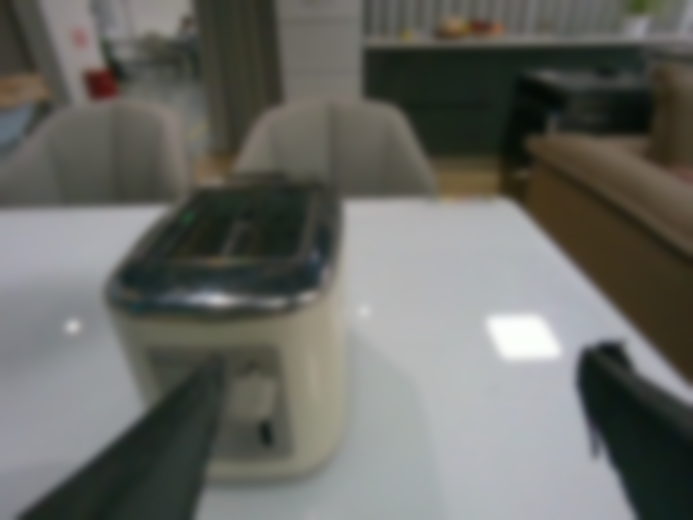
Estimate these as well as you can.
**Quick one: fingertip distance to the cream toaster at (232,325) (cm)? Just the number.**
17.4

